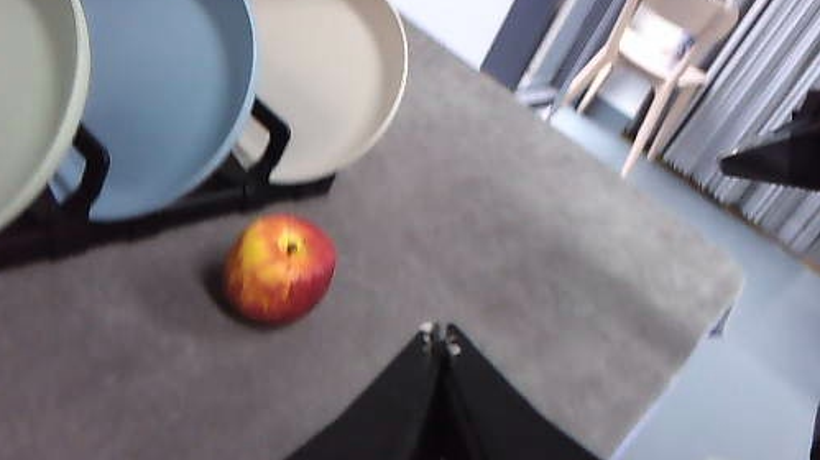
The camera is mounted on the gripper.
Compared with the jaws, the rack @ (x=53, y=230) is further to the left in the image.
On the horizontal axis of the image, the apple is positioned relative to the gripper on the left.
